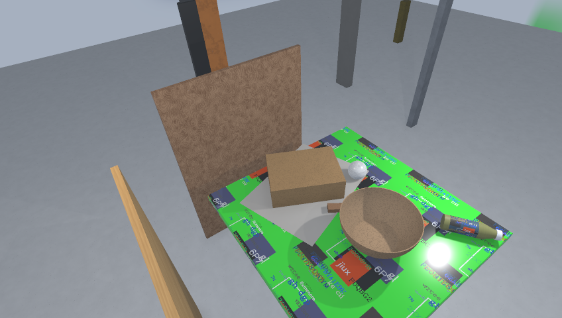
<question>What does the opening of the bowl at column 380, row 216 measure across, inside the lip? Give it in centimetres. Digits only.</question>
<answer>22</answer>
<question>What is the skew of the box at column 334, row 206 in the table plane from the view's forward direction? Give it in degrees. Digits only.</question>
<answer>86</answer>
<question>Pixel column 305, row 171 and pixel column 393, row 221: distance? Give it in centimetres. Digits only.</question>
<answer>31</answer>
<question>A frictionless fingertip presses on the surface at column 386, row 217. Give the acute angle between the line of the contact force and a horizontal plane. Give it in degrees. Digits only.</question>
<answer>40</answer>
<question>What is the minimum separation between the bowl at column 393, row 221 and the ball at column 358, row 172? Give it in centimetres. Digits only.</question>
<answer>12</answer>
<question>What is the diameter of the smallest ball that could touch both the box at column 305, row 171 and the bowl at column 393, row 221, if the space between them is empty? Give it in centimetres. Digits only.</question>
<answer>6</answer>
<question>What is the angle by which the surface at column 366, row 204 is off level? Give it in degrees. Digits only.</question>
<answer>60</answer>
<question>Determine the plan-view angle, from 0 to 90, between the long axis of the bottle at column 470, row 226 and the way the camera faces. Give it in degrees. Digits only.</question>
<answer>66</answer>
